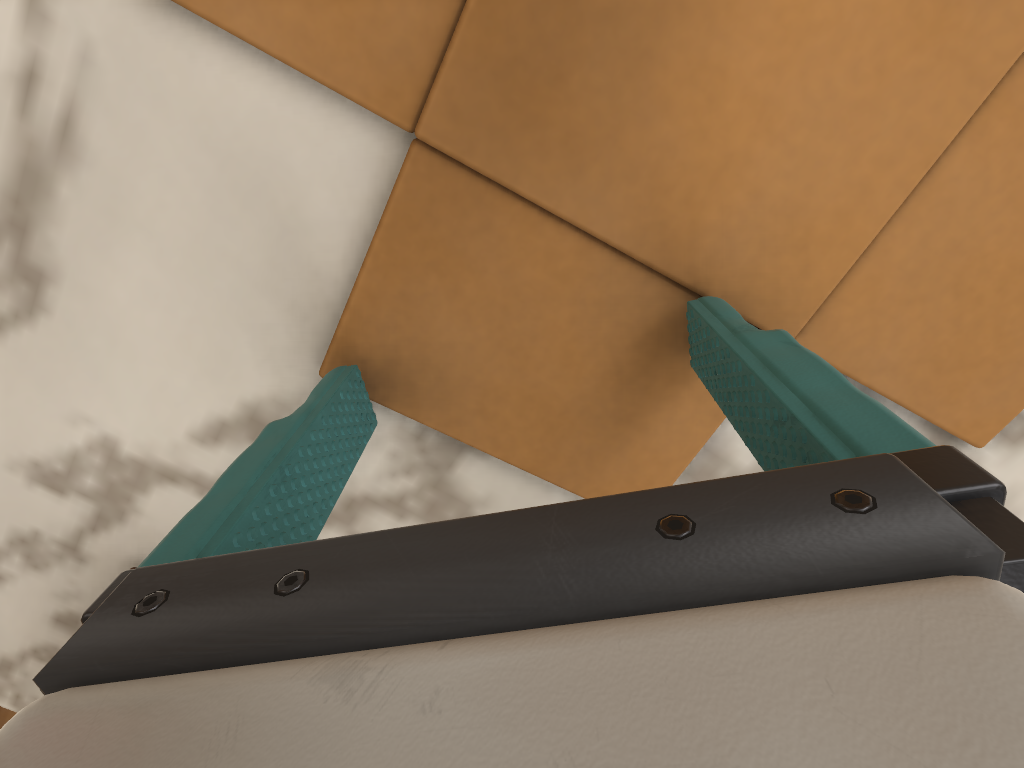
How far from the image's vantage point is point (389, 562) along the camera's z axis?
72 millimetres

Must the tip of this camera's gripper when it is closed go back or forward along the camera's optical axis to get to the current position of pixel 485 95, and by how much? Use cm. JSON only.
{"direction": "back", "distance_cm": 3.0}

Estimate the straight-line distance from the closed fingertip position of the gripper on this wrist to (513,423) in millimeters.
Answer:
27

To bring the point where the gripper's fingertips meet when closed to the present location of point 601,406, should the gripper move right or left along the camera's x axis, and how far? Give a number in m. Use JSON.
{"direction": "right", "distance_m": 0.029}

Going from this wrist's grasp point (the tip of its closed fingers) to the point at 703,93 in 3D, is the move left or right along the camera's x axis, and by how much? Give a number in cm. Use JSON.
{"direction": "right", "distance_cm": 5.0}

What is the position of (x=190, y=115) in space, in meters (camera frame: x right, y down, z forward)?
(-0.099, -0.083, 0.168)

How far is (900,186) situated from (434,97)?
0.459 ft

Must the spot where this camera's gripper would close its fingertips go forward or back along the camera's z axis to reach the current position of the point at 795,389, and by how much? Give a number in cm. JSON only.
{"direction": "back", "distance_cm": 7.5}

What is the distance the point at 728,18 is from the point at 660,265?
2.64 inches

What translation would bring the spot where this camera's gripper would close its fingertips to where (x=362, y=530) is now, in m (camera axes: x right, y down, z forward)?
(-0.068, 0.069, 0.048)

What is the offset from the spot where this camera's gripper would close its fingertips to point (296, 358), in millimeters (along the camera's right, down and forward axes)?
(-83, -3, 15)

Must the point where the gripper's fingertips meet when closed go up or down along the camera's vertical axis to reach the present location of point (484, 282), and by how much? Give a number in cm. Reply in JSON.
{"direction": "up", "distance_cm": 2.7}

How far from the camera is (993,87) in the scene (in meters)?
0.151

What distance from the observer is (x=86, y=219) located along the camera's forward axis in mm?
182

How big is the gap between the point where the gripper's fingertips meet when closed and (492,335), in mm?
15

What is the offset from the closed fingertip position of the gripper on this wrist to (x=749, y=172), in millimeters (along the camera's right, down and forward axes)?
(67, -57, -24)

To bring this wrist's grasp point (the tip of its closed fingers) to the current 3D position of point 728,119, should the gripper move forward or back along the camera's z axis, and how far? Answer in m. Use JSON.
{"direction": "back", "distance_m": 0.030}

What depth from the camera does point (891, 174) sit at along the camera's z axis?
0.527ft

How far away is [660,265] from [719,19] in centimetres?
6.7

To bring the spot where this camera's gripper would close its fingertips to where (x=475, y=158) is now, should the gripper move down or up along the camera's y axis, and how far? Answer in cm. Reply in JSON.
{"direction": "up", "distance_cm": 6.1}
